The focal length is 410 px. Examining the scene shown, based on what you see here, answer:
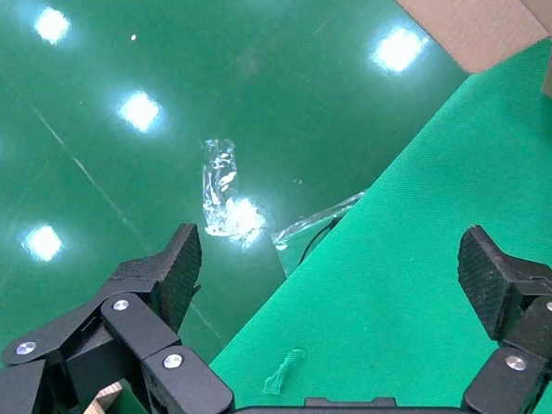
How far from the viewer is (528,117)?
24.9 cm

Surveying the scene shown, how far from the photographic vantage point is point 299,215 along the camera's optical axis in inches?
12.77

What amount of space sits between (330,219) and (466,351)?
13.1 centimetres

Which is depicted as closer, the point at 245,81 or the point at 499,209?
the point at 499,209

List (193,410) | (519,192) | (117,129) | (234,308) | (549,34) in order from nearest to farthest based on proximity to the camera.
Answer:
1. (193,410)
2. (549,34)
3. (519,192)
4. (234,308)
5. (117,129)

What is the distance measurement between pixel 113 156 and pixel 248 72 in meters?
0.175

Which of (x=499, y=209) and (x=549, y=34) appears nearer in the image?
(x=549, y=34)

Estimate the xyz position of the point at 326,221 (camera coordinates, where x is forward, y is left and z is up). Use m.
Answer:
(0.312, -0.039, -0.012)

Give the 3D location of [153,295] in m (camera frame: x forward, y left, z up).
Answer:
(0.116, 0.034, -0.025)

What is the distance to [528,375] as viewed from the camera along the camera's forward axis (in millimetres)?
75

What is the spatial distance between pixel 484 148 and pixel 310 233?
138 mm

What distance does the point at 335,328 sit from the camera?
289 millimetres

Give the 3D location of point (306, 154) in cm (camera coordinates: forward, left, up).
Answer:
(33.0, -2.5, 4.2)

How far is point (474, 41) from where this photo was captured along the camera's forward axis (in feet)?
0.627

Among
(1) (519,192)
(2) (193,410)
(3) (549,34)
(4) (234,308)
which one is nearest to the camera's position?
(2) (193,410)

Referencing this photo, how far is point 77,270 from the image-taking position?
1.441 feet

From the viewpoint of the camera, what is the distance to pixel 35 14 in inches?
21.74

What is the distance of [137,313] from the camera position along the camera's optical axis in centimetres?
10.2

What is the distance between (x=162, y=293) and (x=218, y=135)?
0.273 m

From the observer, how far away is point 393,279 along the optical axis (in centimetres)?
27.5

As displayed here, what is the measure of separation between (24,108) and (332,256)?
45.2 centimetres

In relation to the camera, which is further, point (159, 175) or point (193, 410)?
point (159, 175)

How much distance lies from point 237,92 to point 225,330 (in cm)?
20.9
